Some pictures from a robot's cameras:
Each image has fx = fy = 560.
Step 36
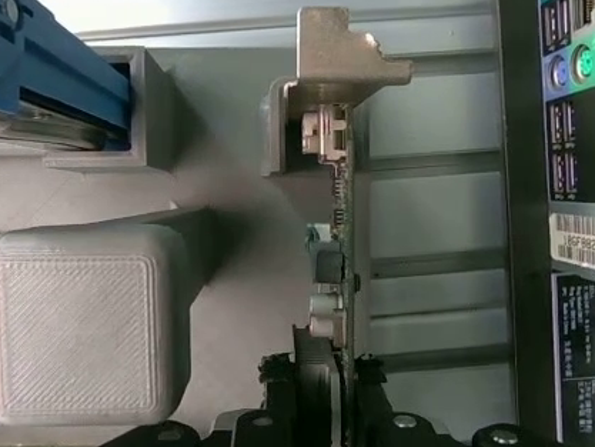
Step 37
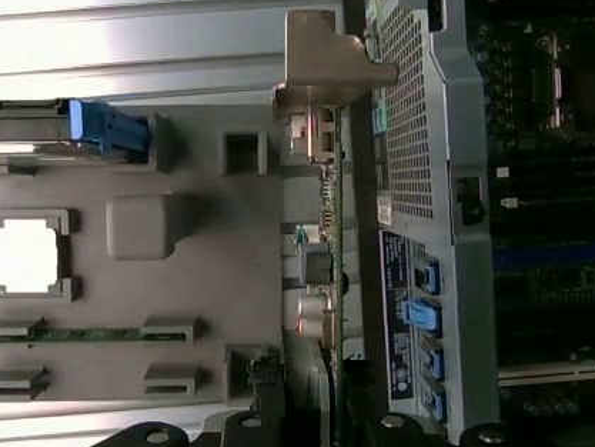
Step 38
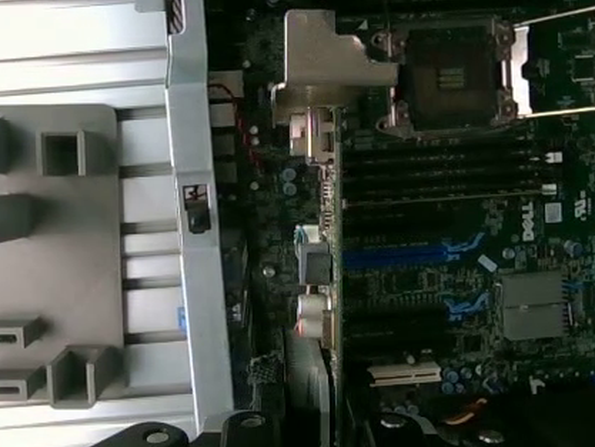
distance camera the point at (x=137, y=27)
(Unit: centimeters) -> Approximately 38.0 cm
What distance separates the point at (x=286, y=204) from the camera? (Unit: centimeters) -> Approximately 37.8 cm
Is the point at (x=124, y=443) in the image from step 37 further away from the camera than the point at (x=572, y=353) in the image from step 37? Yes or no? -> No
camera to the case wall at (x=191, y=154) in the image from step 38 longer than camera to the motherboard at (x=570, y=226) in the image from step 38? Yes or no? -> No
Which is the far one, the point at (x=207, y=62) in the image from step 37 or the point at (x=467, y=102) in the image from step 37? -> The point at (x=207, y=62) in the image from step 37
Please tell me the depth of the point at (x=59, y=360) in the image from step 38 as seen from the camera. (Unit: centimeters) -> Approximately 36.5 cm
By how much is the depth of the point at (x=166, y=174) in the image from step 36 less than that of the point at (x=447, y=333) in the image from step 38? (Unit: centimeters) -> 17.2 cm
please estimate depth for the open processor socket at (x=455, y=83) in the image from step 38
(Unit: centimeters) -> Approximately 37.4 cm
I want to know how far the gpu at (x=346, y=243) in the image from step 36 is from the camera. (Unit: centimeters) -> Approximately 15.2 cm
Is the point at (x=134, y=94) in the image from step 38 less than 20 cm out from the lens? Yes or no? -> No
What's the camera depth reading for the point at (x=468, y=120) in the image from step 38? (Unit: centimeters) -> Approximately 37.7 cm
